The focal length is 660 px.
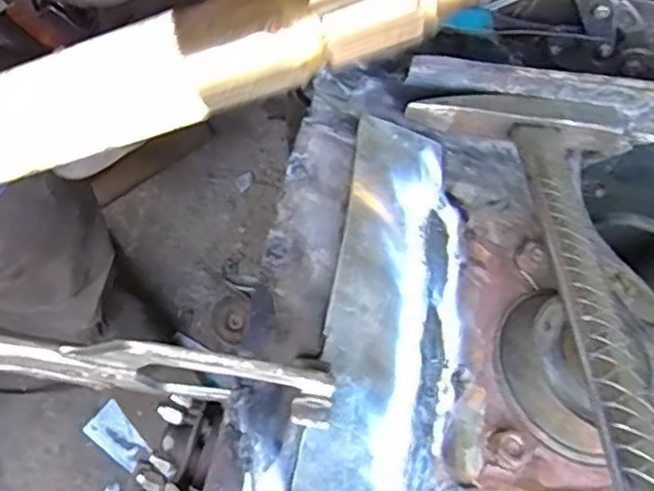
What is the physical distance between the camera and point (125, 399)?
124.5 cm

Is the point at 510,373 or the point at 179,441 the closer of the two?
the point at 510,373

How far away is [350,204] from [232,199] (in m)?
1.076

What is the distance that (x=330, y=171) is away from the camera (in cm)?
37.7

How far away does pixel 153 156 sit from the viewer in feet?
4.682

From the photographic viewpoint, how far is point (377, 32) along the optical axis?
0.147 meters

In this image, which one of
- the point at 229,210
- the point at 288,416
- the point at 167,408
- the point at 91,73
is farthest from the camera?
the point at 229,210

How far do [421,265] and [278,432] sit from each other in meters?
0.113

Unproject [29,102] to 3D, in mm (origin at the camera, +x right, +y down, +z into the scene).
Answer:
(-78, -37, 158)

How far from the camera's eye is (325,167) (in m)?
0.377

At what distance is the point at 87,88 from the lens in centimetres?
15.7

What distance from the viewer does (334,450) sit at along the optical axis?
0.315 m

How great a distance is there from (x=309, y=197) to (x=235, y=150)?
1.113 m

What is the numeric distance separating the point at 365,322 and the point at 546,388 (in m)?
0.083

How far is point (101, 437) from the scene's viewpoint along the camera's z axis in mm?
1253

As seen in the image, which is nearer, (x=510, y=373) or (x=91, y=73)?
(x=91, y=73)

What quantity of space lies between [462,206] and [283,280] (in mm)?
115

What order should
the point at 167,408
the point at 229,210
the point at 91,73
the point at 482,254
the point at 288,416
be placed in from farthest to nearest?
1. the point at 229,210
2. the point at 167,408
3. the point at 482,254
4. the point at 288,416
5. the point at 91,73

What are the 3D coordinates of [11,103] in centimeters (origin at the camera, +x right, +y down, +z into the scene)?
(-8.2, -3.6, 15.8)

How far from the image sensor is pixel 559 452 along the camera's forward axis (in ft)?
1.103

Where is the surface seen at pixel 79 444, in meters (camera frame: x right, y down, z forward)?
(-0.467, 0.365, 1.247)

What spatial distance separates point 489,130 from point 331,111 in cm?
9.5

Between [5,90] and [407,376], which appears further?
[407,376]
